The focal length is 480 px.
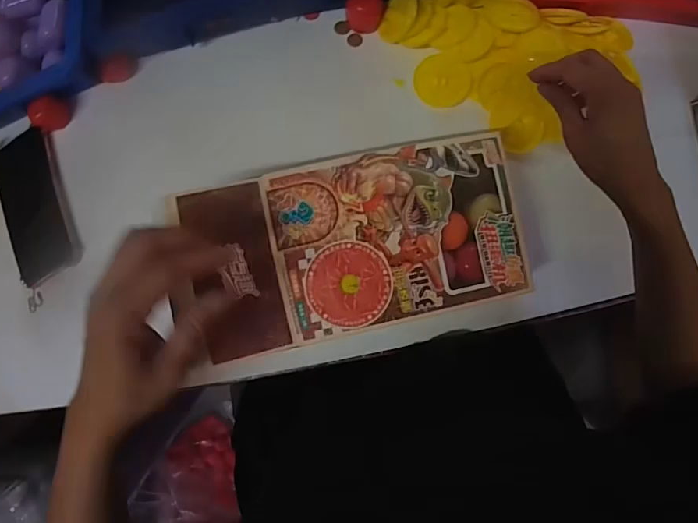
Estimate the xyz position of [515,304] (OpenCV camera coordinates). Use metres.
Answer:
(0.152, 0.040, 0.422)

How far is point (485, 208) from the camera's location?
1.169 feet

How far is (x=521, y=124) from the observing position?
407 millimetres

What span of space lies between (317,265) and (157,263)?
0.130 meters

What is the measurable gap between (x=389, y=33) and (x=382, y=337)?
272 millimetres

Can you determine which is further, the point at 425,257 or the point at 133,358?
the point at 425,257

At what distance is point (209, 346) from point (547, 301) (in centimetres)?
29.7

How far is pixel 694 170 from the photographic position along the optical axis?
42.0 cm

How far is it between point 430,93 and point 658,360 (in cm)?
30.1

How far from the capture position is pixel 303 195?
0.341 meters

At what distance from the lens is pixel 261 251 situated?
33.7 cm

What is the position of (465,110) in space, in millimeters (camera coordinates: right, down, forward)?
(108, -145, 432)

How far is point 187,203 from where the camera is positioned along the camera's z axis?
0.319 meters

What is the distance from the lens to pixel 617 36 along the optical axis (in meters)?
0.395

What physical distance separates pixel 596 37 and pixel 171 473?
1116 millimetres

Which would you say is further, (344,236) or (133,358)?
(344,236)

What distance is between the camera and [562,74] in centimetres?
29.7

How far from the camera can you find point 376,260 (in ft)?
1.124

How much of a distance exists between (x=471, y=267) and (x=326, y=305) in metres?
0.113

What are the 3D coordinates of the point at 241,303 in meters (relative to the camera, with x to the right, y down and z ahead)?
(-0.075, 0.029, 0.329)
